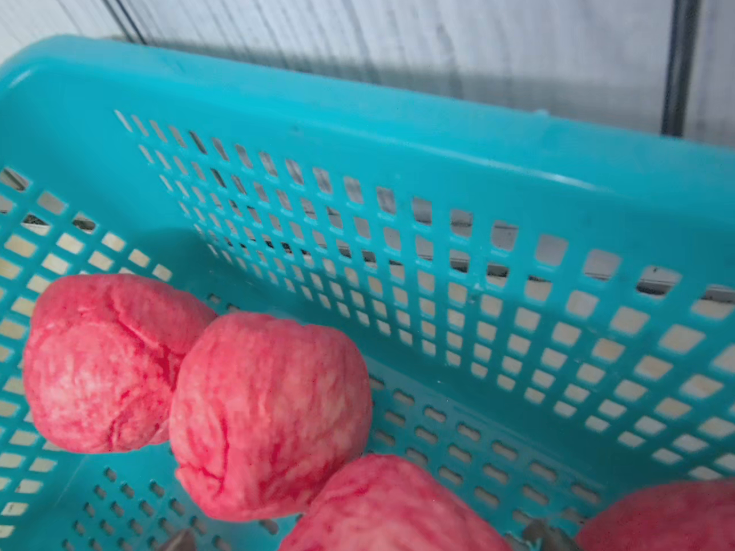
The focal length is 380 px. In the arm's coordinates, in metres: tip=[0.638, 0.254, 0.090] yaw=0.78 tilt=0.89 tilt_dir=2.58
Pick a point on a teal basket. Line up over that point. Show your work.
Teal basket: pixel (637, 321)
Spot straight below the gripper: (372, 534)
Gap right in the image ≈ 0.070 m
Gap up in the image ≈ 0.048 m
Image right, in the arm's axes = (cos(yaw), sin(yaw)) = (cos(0.78), sin(0.78)) = (0.711, 0.703)
Image up, in the arm's axes = (-sin(yaw), cos(yaw)) = (-0.703, 0.711)
Move = gap right · image right + gap up · image up = 0.070 · (0.711, 0.703) + 0.048 · (-0.703, 0.711) = (0.016, 0.083) m
Goal = tip + move = (0.638, 0.254) + (0.016, 0.083) = (0.654, 0.337) m
Distance to move = √(0.016² + 0.083²) = 0.085 m
Lined up to begin with (within 0.02 m)? 0.085 ≥ 0.02, so no
